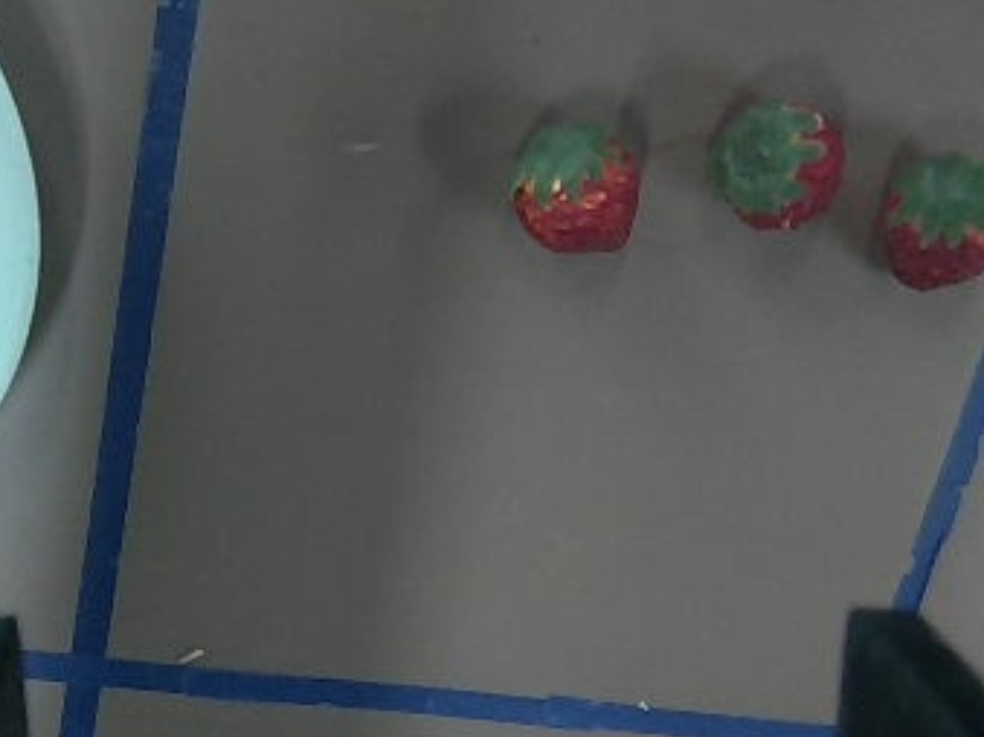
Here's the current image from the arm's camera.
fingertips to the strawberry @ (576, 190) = 18.7 cm
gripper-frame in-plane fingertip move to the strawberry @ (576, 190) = 4.3 cm to the right; 3.3 cm up
